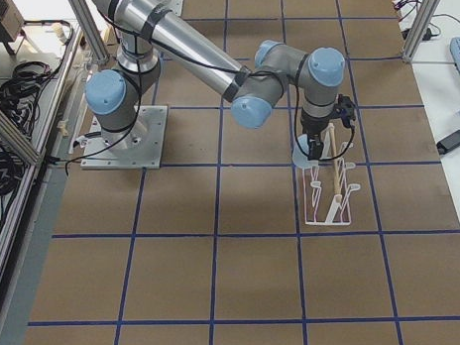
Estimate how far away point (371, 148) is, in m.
1.216
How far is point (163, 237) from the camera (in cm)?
106.1
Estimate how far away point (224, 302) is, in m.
0.971
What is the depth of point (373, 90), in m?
1.340
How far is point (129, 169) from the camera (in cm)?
117.7
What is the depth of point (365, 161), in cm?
118.4
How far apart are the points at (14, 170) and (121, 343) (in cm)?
143.5
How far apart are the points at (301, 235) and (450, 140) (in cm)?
67.7
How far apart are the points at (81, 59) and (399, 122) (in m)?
2.214
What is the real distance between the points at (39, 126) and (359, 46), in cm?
177.5
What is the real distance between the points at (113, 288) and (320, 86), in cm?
74.7
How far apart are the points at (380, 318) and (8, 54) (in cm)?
266.3
